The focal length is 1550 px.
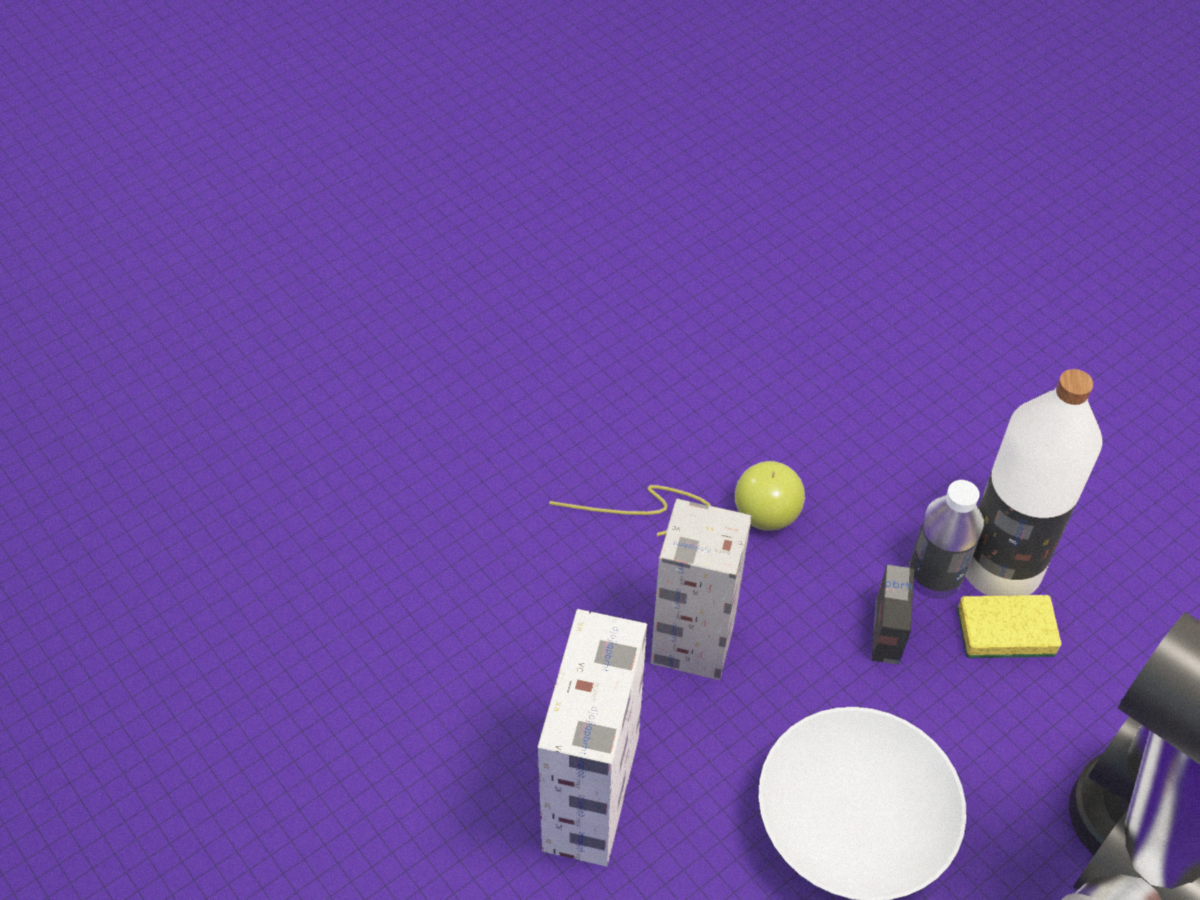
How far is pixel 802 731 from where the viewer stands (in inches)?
58.62

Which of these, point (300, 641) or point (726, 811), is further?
point (300, 641)

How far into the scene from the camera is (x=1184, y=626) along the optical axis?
1122mm

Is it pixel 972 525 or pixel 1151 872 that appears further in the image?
pixel 972 525

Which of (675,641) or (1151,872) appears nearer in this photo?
(1151,872)

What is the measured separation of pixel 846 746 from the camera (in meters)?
1.510

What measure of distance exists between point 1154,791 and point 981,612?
44.6 cm

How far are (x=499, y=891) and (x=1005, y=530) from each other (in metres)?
0.610

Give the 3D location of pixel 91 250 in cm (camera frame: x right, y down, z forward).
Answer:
(-63.5, -24.9, 193.1)

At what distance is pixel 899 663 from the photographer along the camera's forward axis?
1590mm

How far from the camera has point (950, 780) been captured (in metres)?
1.458

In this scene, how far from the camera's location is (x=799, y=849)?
57.35 inches

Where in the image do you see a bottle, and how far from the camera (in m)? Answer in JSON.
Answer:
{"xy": [1035, 487], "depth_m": 1.484}

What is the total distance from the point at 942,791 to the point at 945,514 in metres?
0.273

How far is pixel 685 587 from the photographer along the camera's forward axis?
1.458m

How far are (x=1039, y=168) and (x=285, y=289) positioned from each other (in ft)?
3.255

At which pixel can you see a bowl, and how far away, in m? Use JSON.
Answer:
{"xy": [862, 804], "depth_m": 1.496}

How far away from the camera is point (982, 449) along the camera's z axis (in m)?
1.762

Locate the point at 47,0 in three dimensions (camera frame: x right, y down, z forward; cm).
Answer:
(-79.5, -64.7, 222.8)
